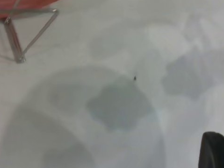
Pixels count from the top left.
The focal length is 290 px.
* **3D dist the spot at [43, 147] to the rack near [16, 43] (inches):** 3.9
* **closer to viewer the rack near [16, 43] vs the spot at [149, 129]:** rack near [16, 43]
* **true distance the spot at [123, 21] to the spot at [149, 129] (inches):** 5.5
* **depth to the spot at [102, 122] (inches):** 12.1
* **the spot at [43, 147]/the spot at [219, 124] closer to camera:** spot at [43, 147]
